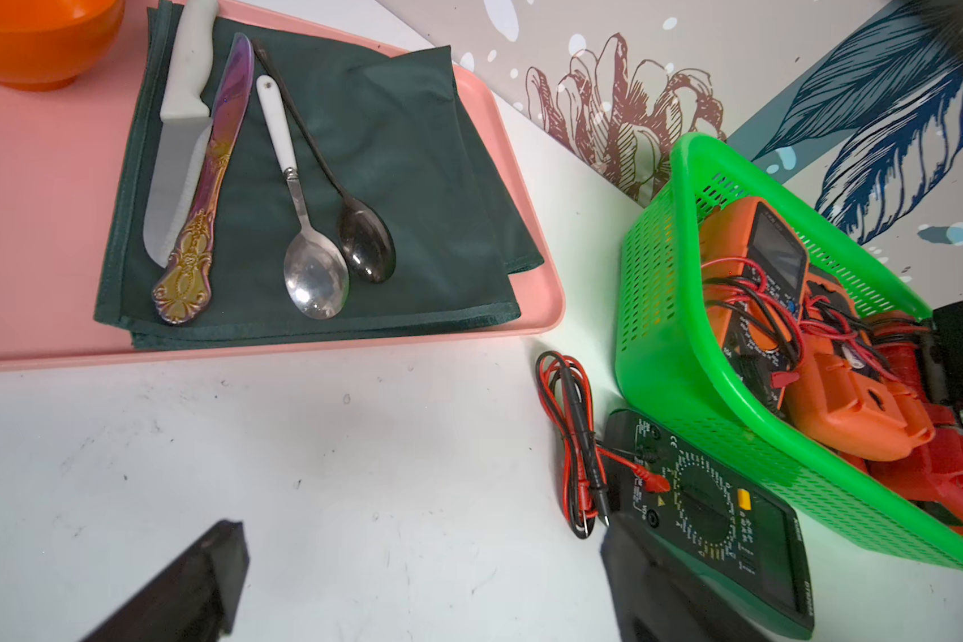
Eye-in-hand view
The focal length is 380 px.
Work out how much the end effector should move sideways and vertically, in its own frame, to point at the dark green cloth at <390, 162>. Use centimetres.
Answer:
Go 2.7 cm left and 5.6 cm up.
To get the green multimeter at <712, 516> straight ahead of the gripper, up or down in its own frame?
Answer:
It's down in the gripper's frame.
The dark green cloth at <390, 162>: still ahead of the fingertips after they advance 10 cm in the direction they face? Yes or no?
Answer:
yes
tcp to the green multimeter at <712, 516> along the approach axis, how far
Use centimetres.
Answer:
About 11.0 cm along the axis.
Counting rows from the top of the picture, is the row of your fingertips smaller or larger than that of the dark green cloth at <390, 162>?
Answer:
The row number is larger for the fingertips.
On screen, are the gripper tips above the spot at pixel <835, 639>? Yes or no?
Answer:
Yes.
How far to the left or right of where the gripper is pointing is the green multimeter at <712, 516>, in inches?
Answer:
My estimate is 7.6 in right.
